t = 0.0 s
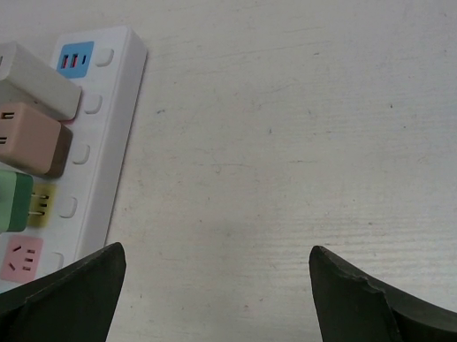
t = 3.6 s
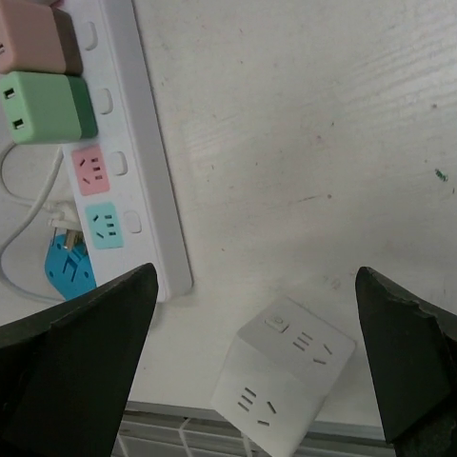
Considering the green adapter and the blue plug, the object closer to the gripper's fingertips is the green adapter.
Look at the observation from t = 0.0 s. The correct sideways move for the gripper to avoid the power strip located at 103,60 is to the right.
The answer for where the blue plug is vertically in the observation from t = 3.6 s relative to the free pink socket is down.
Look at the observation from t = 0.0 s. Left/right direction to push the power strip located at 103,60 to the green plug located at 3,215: left.
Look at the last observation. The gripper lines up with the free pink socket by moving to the left.
